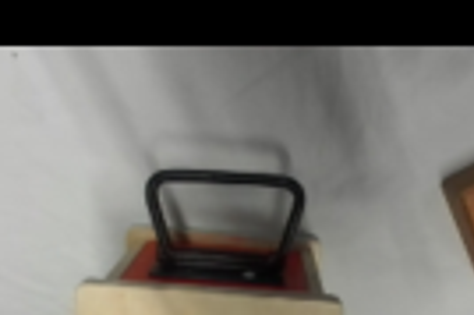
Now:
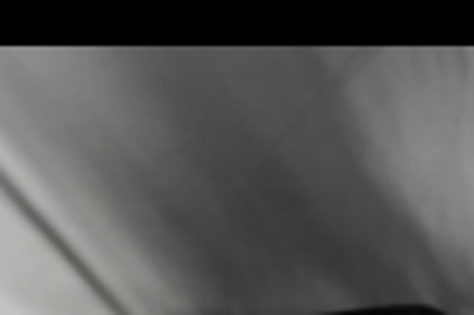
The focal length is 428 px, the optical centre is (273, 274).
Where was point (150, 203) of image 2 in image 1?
[170, 110]
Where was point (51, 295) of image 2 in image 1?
[105, 149]
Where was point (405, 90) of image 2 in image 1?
[307, 80]
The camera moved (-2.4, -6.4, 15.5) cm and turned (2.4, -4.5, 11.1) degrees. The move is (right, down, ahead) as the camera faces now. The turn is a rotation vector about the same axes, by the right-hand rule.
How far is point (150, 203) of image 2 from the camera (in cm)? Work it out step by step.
Match in image 1: (170, 110)
Lens distortion: small
With the camera's turn undone = (170, 110) rotated by (-2.4, 4.5, -11.1) degrees = (179, 152)
Disparity in y = 152 - 203 = -51 px
Pixels from centre = 152 - 274 = -122 px
Depth = (focal length × move down - pixels from centre × move ahead) / disparity = (428 × (-6.4) - (-122) × 15.5) / (-51) = (-2739.2 - (-1891)) / (-51) = -848.2 / (-51) = 16.6 cm
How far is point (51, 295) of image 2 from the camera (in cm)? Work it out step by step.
Match in image 1: (105, 149)
Lens distortion: small
With the camera's turn undone = (105, 149) rotated by (-2.4, 4.5, -11.1) degrees = (126, 201)
Disparity in y = 201 - 295 = -94 px
Pixels from centre = 201 - 274 = -73 px
Depth = (focal length × move down - pixels from centre × move ahead) / disparity = (428 × (-6.4) - (-73) × 15.5) / (-94) = (-2739.2 - (-1131.5)) / (-94) = -1607.7 / (-94) = 17.1 cm
